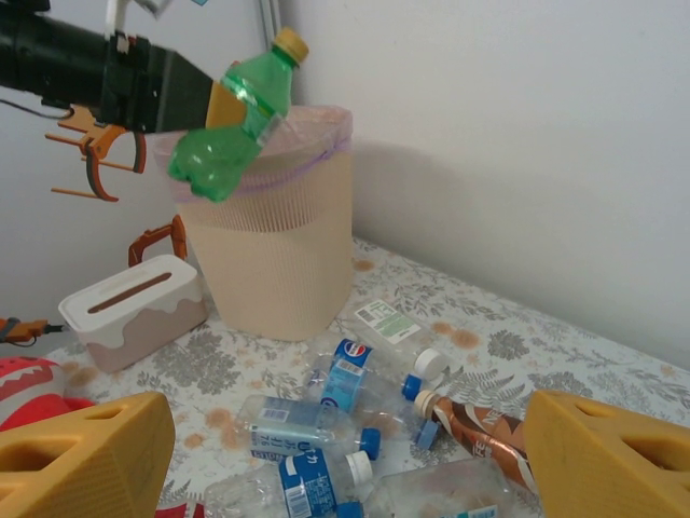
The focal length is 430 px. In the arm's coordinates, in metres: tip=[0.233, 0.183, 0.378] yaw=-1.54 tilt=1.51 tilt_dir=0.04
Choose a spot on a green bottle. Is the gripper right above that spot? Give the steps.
Green bottle: at (211, 157)
Spot straight below the gripper: below the picture
Error right in the picture ≈ -0.118 m
Error up in the picture ≈ 0.293 m
Picture right, in the arm's axes = (cos(yaw), sin(yaw)) = (cos(-1.54), sin(-1.54)) = (0.031, -1.000)
Picture up, in the arm's axes = (-sin(yaw), cos(yaw)) = (1.000, 0.031)
Move = error right * picture right + error up * picture up = -0.118 * (0.031, -1.000) + 0.293 * (1.000, 0.031) = (0.289, 0.127) m
Goal = tip + move = (0.233, 0.183) + (0.289, 0.127) = (0.522, 0.310) m
Distance to move = sqrt(0.289^2 + 0.127^2) = 0.316 m
Lined up (within 0.02 m)? 0.316 >= 0.02, so no
